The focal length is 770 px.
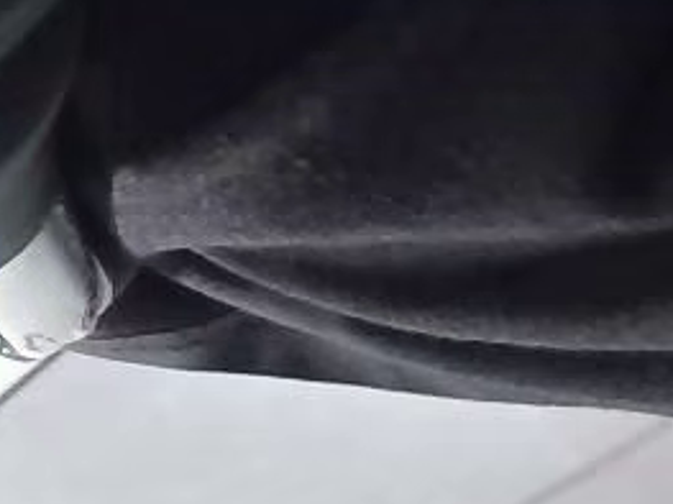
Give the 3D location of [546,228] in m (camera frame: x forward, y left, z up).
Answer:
(0.073, -0.018, 0.002)

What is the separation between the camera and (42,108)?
65 millimetres

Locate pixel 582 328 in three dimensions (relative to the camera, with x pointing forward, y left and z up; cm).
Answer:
(8.0, -2.3, -0.7)

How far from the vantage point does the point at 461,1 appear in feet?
0.22

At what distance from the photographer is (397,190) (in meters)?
0.07

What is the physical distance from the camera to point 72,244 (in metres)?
0.08

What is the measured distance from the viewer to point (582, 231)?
7.4 cm

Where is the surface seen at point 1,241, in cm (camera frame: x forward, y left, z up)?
(7.2, 3.3, 0.1)

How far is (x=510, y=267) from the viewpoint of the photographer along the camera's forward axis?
0.08 metres

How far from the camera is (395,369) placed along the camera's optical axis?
11.5 centimetres

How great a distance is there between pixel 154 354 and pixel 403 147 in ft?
0.22

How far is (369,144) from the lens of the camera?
6.9 cm

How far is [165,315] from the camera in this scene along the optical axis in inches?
4.51
